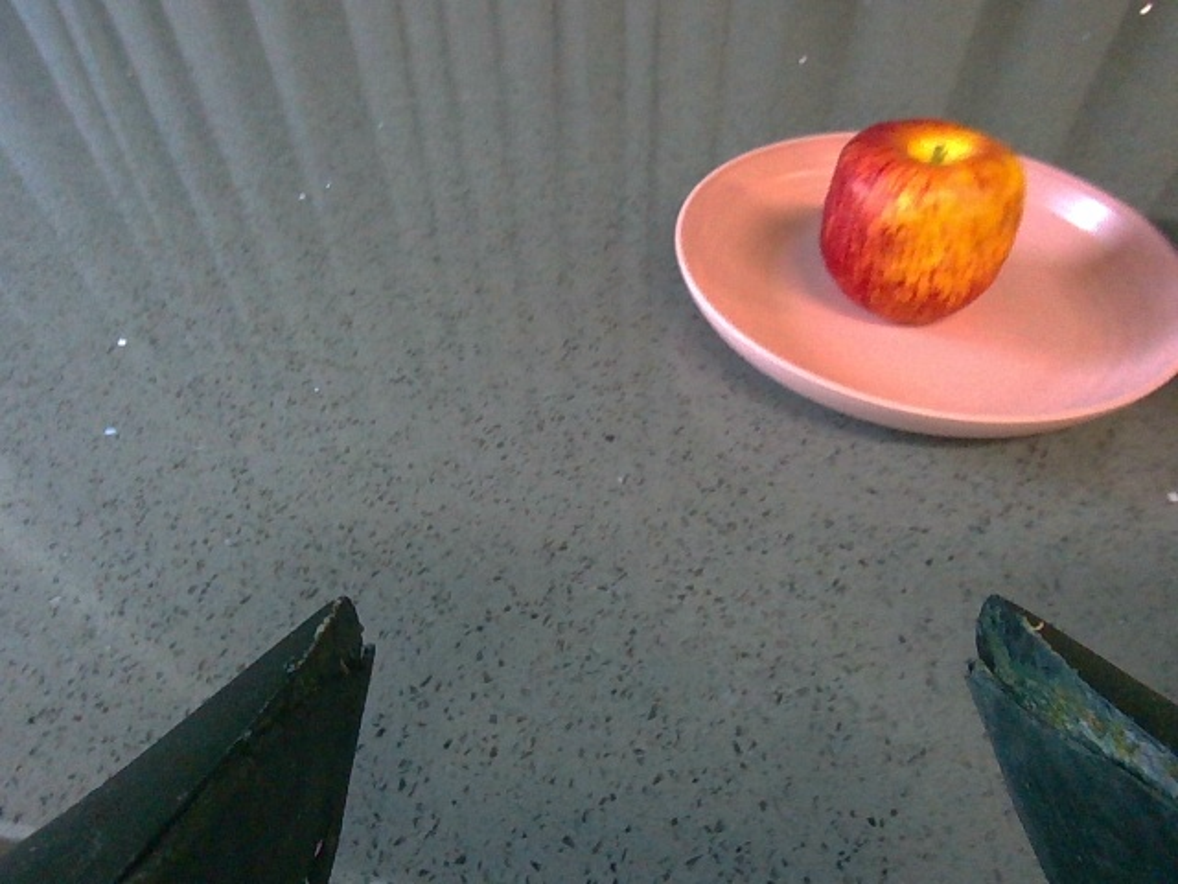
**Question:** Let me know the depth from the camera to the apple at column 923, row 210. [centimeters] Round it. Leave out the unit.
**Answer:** 25

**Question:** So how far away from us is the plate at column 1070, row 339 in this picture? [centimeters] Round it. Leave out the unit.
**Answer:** 28

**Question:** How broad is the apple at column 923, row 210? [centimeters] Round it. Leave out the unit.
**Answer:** 7

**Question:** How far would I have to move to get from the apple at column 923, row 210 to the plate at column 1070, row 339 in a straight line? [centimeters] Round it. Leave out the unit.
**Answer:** 9

